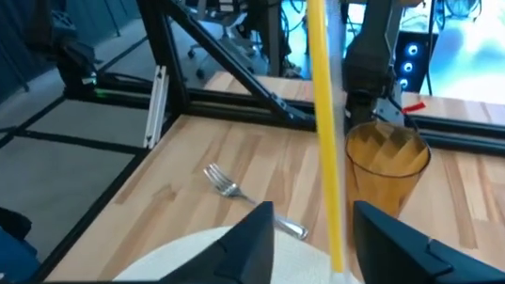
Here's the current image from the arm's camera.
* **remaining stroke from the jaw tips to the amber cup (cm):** 24
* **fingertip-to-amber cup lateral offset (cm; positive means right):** +10
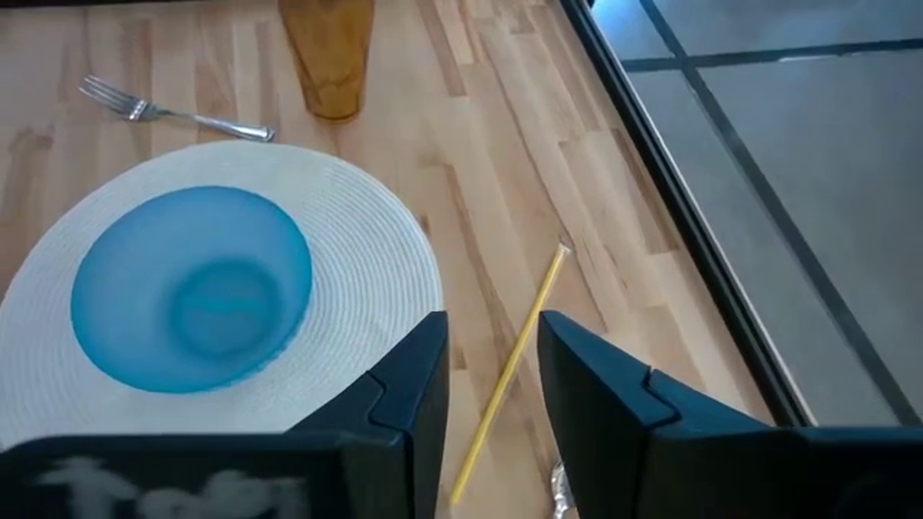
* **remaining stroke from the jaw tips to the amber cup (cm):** 34
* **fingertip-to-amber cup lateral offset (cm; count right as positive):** -12
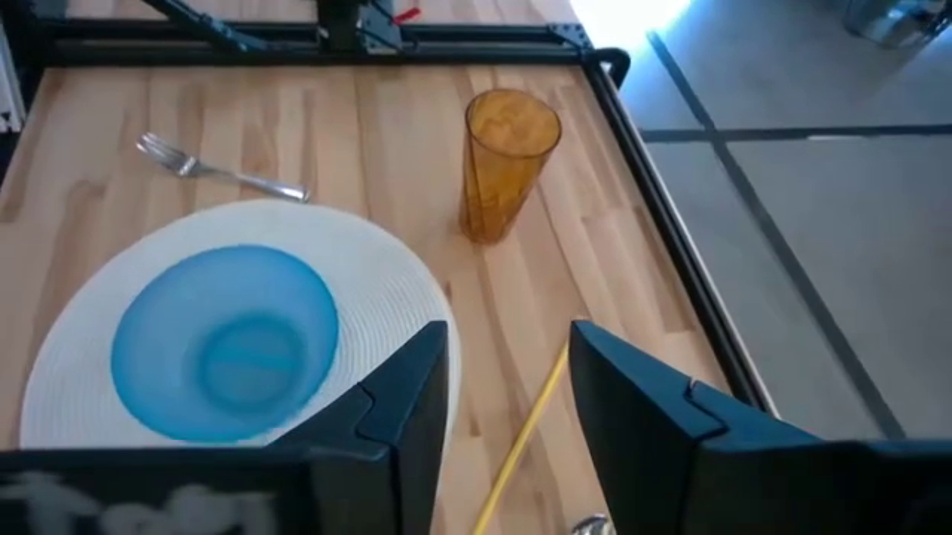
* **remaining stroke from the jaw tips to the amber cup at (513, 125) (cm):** 39
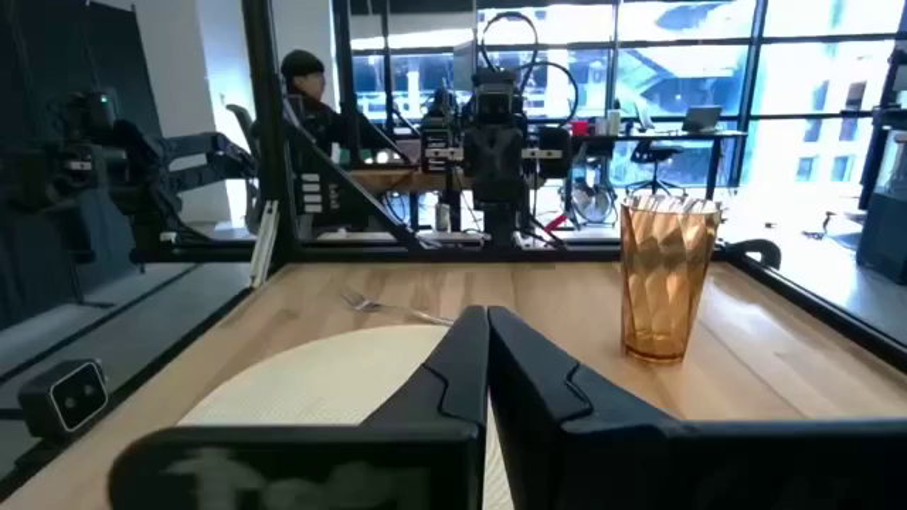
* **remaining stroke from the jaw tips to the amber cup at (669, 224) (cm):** 30
